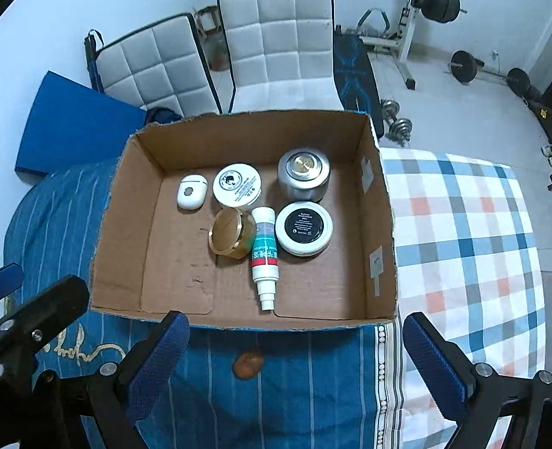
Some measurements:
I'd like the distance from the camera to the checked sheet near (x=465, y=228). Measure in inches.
Estimated at 13.0 inches.

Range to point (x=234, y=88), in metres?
It's 0.946 metres away.

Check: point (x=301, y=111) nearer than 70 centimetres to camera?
yep

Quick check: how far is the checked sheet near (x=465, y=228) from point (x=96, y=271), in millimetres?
Best guess: 523 millimetres.

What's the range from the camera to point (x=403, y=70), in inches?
58.3 inches from the camera.

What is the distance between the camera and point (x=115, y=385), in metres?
Depth: 0.057 metres.

